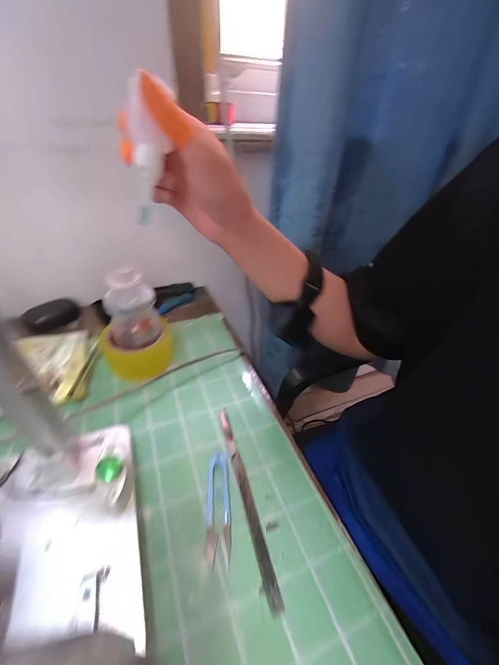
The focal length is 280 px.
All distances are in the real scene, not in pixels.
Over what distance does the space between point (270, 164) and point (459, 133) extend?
414 millimetres

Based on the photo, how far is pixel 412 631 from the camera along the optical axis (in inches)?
11.54

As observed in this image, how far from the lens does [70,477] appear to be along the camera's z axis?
28.3 cm

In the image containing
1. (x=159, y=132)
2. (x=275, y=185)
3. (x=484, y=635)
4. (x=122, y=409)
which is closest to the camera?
(x=159, y=132)

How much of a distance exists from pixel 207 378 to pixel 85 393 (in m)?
0.166

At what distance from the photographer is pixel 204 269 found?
63.0cm

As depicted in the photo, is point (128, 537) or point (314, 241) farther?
point (314, 241)

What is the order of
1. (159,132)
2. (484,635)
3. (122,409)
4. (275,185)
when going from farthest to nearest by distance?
(275,185)
(122,409)
(484,635)
(159,132)

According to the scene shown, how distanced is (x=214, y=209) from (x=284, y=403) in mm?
336

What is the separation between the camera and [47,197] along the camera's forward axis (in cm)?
43.7

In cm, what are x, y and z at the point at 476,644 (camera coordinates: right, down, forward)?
(20.3, 27.9, 25.4)

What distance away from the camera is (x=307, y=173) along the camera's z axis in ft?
1.514

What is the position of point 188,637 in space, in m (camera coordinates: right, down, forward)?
(-0.048, 0.237, 0.221)

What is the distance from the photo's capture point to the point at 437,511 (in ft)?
1.049

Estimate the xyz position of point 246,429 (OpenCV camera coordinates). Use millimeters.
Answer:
(-3, 123, 362)

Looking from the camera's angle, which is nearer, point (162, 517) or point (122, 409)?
point (162, 517)

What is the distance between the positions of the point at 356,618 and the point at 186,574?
146 mm

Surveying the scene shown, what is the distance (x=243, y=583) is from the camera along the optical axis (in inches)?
9.84

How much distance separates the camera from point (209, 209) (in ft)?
0.881

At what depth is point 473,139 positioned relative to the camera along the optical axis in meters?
0.615

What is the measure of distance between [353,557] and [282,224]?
1.578ft

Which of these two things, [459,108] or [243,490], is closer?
[243,490]

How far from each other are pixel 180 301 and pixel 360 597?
486 millimetres
